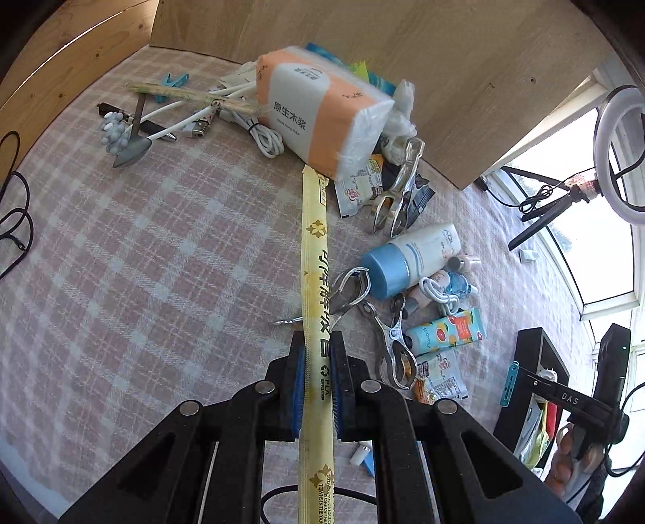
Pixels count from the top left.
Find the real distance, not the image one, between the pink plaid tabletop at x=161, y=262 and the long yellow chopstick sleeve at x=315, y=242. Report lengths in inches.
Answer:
4.6 in
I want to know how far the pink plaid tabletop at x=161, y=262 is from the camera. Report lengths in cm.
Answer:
15.8 cm
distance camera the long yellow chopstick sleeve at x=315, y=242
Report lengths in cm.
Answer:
13.6 cm
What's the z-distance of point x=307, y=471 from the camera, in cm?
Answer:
7.9 cm
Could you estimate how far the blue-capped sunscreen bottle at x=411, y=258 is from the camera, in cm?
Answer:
20.2 cm
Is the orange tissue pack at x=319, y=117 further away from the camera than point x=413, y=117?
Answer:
no
